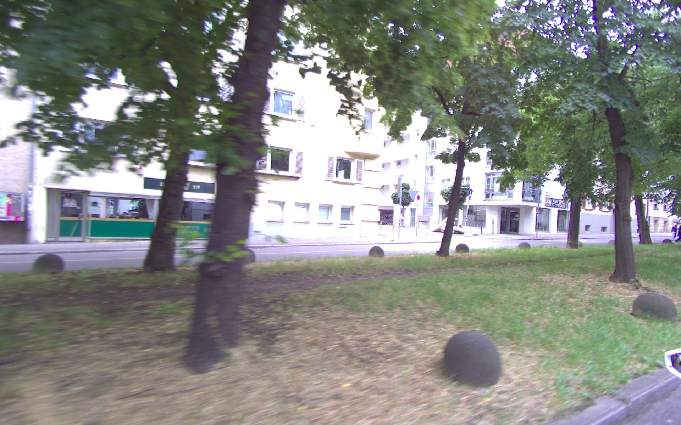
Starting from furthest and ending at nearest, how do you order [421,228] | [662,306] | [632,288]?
[421,228], [632,288], [662,306]

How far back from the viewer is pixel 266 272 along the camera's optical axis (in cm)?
689

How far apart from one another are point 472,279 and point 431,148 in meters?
35.3

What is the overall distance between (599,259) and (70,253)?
1604 centimetres

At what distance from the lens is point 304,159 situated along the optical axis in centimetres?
1950

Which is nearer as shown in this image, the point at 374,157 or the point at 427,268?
the point at 427,268

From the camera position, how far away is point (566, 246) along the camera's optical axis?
13.5 metres

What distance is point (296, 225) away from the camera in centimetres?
1935

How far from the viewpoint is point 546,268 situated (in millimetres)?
8101

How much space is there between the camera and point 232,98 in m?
2.80

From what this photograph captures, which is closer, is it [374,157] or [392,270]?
[392,270]

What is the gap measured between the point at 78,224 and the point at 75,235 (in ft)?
1.53

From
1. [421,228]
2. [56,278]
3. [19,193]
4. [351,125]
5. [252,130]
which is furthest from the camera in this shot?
[421,228]

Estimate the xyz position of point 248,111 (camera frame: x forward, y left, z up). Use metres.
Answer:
(2.85, 0.77, 0.82)

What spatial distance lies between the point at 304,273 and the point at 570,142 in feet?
31.4

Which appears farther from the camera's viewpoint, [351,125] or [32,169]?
[32,169]

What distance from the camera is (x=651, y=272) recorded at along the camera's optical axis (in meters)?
7.72

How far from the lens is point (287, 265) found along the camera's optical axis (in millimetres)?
7707

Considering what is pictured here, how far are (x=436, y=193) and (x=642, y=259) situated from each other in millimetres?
26722

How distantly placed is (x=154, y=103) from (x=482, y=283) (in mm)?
5578

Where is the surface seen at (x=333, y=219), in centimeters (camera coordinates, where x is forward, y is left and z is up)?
(2059, 53, -27)

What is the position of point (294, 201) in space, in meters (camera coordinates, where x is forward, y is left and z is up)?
(19.61, 2.71, 0.75)

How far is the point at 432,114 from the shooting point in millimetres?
3694
